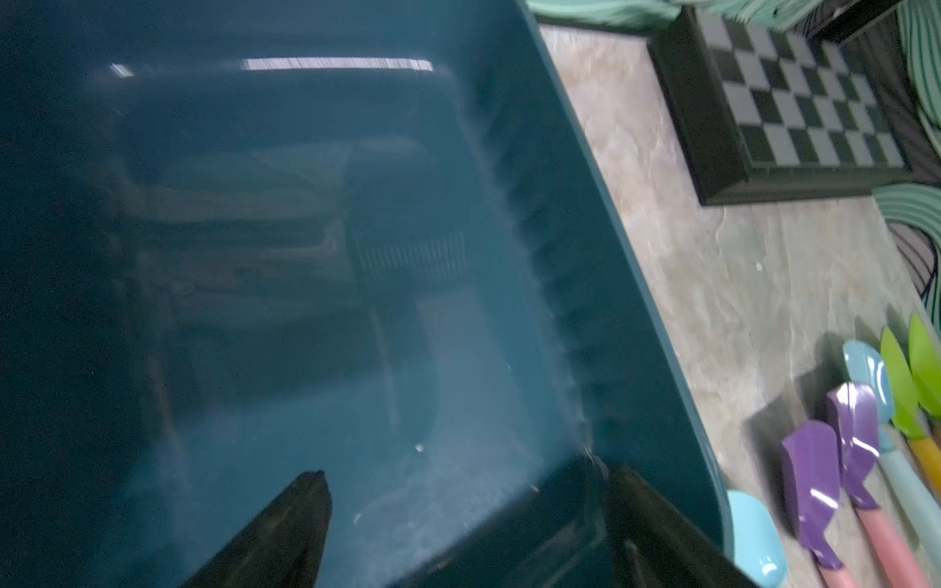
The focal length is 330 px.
Q1. If the end effector should aim straight at the shallow teal plastic storage box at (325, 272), what in-plane move is needed? Answer in a sentence.
A1. 78 millimeters left and 17 millimeters up should do it.

Q2. Robot, how far forward along the tool axis is the shallow teal plastic storage box from your fingertips? Tell me briefly.
A2. 106 millimeters forward.

Q3. Estimate the left/right move needed to align the gripper with the purple shovel at (851, 401). Tell me briefly.
A3. Approximately 350 millimeters right.

Q4. Could you estimate how far the purple shovel at (851, 401) is from the camera? Tell me briefly.
A4. Roughly 297 millimeters.

